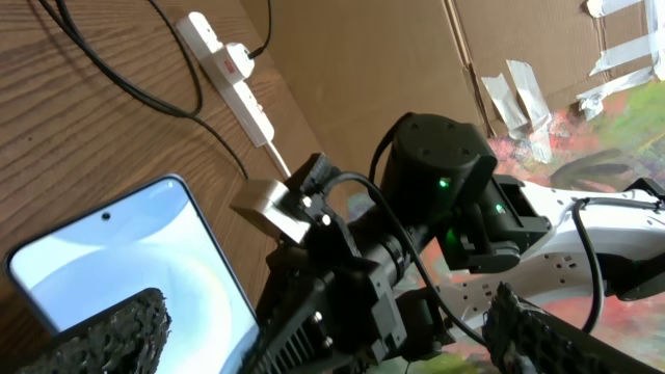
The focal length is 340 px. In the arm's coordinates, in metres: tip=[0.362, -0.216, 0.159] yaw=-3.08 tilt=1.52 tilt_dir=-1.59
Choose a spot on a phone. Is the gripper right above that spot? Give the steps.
Phone: pixel (126, 249)
Spot straight below the gripper: below the image
Error right in the image: about -0.024 m
Error up in the image: about 0.045 m
Image right, in the arm's axes = (cos(yaw), sin(yaw)) = (cos(-3.08), sin(-3.08)) = (-0.998, -0.062)
Image up, in the arm's axes = (-sin(yaw), cos(yaw)) = (0.062, -0.998)
Move = error right * image right + error up * image up = -0.024 * (-0.998, -0.062) + 0.045 * (0.062, -0.998) = (0.027, -0.043) m
Target = tip + move = (0.362, -0.216) + (0.027, -0.043) = (0.389, -0.259) m
Distance to move = sqrt(0.027^2 + (-0.043)^2) = 0.051 m
Lined up (within 0.02 m)? 0.051 >= 0.02, so no
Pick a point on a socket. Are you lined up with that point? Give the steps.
Socket: pixel (231, 75)
Spot straight below the gripper: below the image
Error right in the image: about -0.039 m
Error up in the image: about 0.408 m
Image right, in the arm's axes = (cos(yaw), sin(yaw)) = (cos(-3.08), sin(-3.08)) = (-0.998, -0.062)
Image up, in the arm's axes = (-sin(yaw), cos(yaw)) = (0.062, -0.998)
Move = error right * image right + error up * image up = -0.039 * (-0.998, -0.062) + 0.408 * (0.062, -0.998) = (0.064, -0.405) m
Target = tip + move = (0.362, -0.216) + (0.064, -0.405) = (0.426, -0.621) m
Distance to move = sqrt(0.064^2 + (-0.405)^2) = 0.410 m
Lined up (within 0.02 m)? 0.410 >= 0.02, so no
